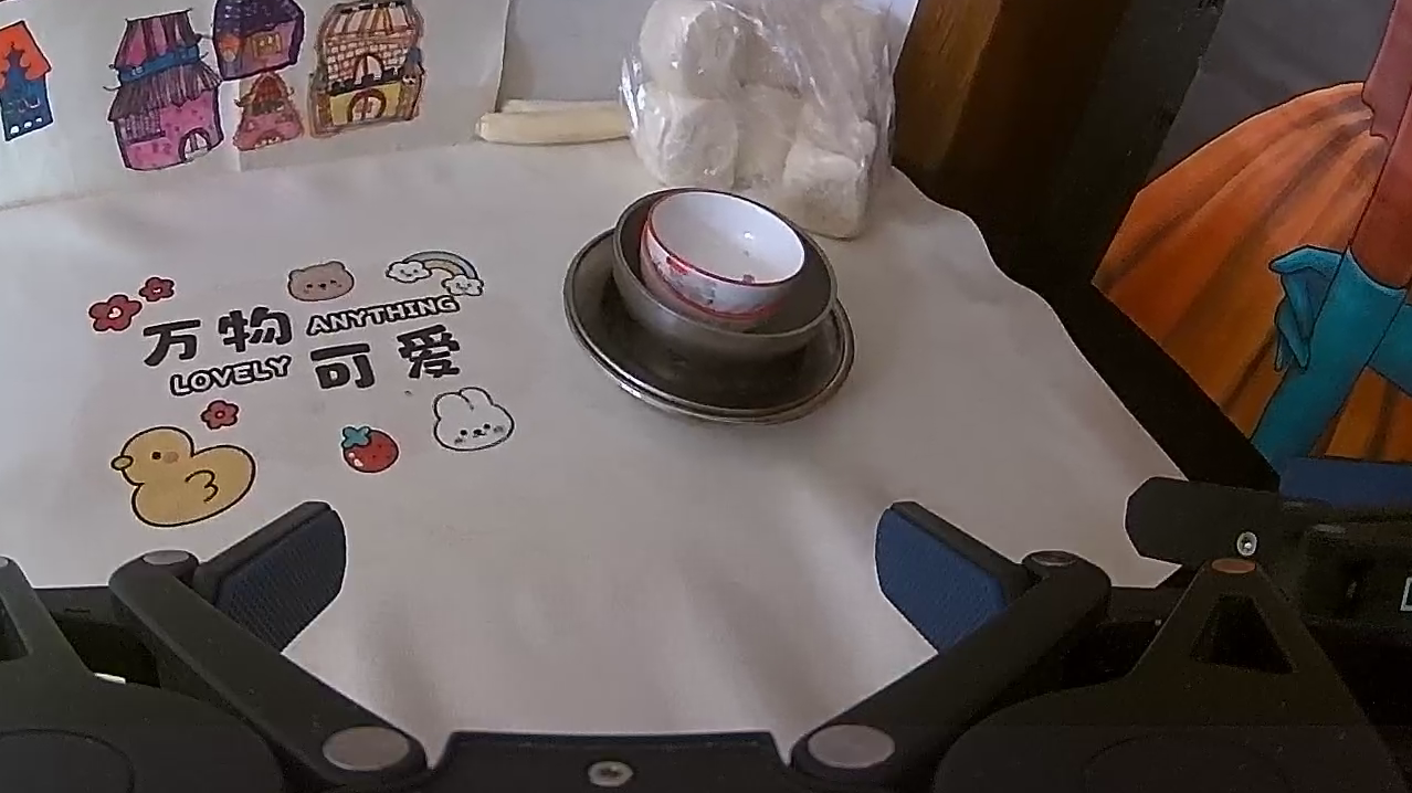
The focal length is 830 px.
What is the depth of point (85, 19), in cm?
42.0
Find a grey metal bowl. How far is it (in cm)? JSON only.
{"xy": [807, 305], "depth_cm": 43.9}
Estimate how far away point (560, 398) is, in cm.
43.7
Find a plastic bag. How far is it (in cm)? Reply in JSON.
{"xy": [764, 91], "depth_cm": 57.2}
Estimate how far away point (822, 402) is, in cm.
42.7
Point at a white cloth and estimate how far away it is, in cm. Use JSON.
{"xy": [615, 570], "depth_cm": 36.1}
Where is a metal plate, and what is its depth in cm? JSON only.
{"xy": [659, 376], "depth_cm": 41.9}
